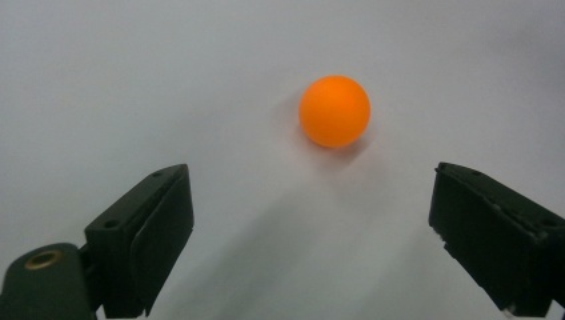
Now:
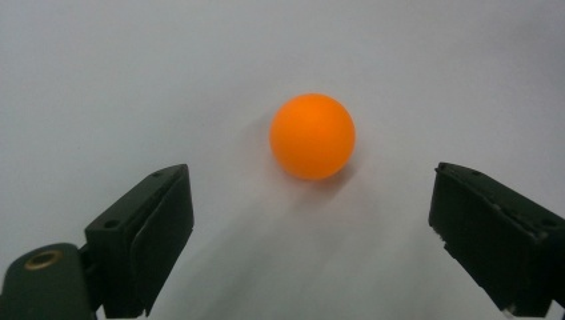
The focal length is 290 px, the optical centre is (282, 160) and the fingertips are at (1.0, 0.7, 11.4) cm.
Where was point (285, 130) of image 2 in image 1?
[314, 103]
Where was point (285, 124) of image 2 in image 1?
[314, 99]
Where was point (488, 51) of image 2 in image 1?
[487, 54]
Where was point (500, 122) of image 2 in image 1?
[496, 116]
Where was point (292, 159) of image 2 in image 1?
[317, 129]
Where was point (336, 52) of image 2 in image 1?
[351, 48]
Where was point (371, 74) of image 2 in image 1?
[382, 67]
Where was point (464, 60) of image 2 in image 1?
[465, 61]
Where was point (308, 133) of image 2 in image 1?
[333, 105]
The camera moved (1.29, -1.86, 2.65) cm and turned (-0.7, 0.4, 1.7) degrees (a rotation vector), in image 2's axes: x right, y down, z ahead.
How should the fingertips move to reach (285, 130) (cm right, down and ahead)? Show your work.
Match in image 1: (314, 103)
Lens distortion: small
Without the rotation = (314, 103) rotated by (0.7, -0.4, -1.7) degrees = (310, 98)
Parallax in y = 98 - 130 = -32 px
Pixels from centre = 98 - 160 = -62 px
Depth = (focal length * move down - pixels from centre * move ahead) / parallax = (290 * (-1.86) - (-62) * 2.65) / (-32) = (-539.4 - (-164.3)) / (-32) = -375.1 / (-32) = 11.7 cm
Right of the camera = (x - centre x) * depth / focal length = (285 - 282) * 11.7 / 290 = 0.1 cm
Down from the camera = (y - centre y) * depth / focal length = (130 - 160) * 11.7 / 290 = -1.2 cm
From the fingertips = (right, down, depth) - fingertips = (0.1, -1.2, 11.7) - (1.0, 0.7, 11.4) = (-0.9, -1.9, 0.3) cm
Would closing now pinch that exact spot? maybe
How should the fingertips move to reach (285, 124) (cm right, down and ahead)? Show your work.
Match in image 1: (314, 99)
Lens distortion: small
Without the rotation = (314, 99) rotated by (0.7, -0.4, -1.7) degrees = (310, 94)
Parallax in y = 94 - 124 = -30 px
Pixels from centre = 94 - 160 = -66 px
Depth = (focal length * move down - pixels from centre * move ahead) / parallax = (290 * (-1.86) - (-66) * 2.65) / (-30) = (-539.4 - (-174.9)) / (-30) = -364.5 / (-30) = 12.2 cm
Right of the camera = (x - centre x) * depth / focal length = (285 - 282) * 12.2 / 290 = 0.1 cm
Down from the camera = (y - centre y) * depth / focal length = (124 - 160) * 12.2 / 290 = -1.5 cm
From the fingertips = (right, down, depth) - fingertips = (0.1, -1.5, 12.2) - (1.0, 0.7, 11.4) = (-0.9, -2.2, 0.8) cm
Would closing now pinch that exact spot? no
